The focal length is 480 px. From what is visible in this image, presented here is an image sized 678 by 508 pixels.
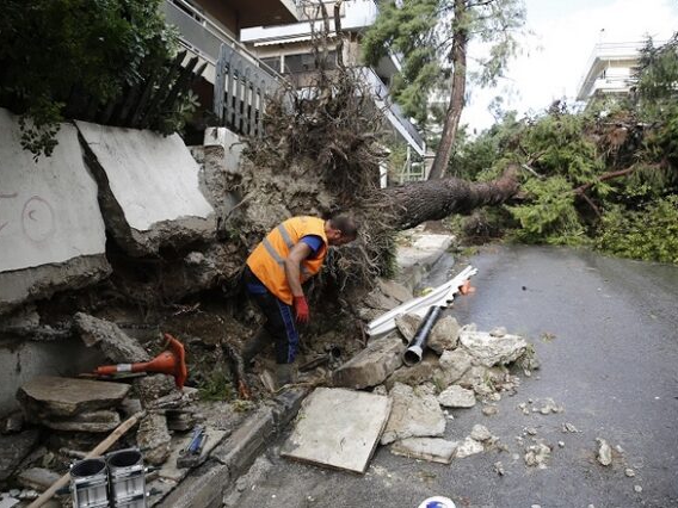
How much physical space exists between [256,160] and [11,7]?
9.74 feet

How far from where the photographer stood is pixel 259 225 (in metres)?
4.66

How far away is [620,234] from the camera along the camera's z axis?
10414 millimetres

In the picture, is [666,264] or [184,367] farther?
[666,264]

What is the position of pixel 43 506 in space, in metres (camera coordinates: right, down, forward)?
(-1.36, 1.16, 2.19)

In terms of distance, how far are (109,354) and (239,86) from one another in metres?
3.68

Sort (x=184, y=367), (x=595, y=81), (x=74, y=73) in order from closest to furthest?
(x=74, y=73) < (x=184, y=367) < (x=595, y=81)

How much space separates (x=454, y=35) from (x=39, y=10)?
12612 mm

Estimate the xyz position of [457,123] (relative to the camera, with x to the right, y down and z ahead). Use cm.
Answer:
(324, -357, 1306)

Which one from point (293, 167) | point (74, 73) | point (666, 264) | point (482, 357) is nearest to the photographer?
point (74, 73)

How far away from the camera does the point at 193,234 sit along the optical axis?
4134 mm

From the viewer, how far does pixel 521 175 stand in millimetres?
12587

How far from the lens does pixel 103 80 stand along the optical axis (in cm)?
293

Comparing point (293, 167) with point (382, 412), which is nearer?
point (382, 412)

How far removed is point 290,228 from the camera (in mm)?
3717

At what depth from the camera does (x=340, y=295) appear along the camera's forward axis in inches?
212

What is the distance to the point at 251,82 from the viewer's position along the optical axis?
582 centimetres

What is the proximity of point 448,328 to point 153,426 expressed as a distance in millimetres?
2702

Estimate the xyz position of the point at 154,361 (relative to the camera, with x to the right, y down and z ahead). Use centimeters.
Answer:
(-120, 70, 310)

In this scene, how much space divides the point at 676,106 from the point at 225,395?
471 inches

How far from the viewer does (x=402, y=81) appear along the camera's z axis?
14190 mm

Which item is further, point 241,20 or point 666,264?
point 241,20

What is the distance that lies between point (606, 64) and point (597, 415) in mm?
43838
